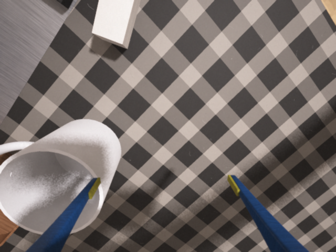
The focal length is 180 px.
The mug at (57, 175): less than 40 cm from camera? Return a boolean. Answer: true
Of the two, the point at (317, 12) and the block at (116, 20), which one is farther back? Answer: the point at (317, 12)
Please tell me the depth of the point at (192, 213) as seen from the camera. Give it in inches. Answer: roughly 11.7 in
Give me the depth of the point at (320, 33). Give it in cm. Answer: roughly 23.1 cm
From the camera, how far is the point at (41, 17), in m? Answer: roughly 0.201 m
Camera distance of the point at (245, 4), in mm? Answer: roughly 214 mm
